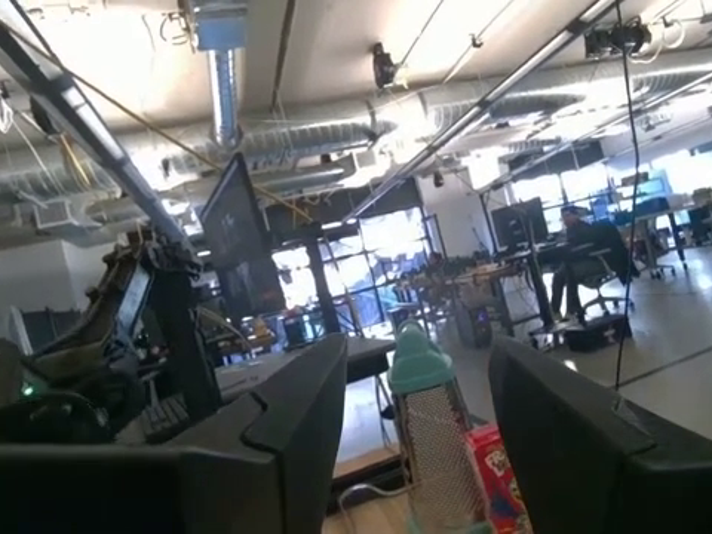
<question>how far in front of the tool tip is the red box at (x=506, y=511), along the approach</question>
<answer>About 25.3 centimeters.</answer>
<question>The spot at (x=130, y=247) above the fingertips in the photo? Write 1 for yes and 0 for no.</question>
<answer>1.</answer>
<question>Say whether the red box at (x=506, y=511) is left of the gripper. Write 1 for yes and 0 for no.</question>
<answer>0</answer>
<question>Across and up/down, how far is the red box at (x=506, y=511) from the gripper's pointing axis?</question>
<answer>Right 10.9 centimeters and down 32.3 centimeters.</answer>
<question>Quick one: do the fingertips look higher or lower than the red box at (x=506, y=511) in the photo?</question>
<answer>Higher.</answer>
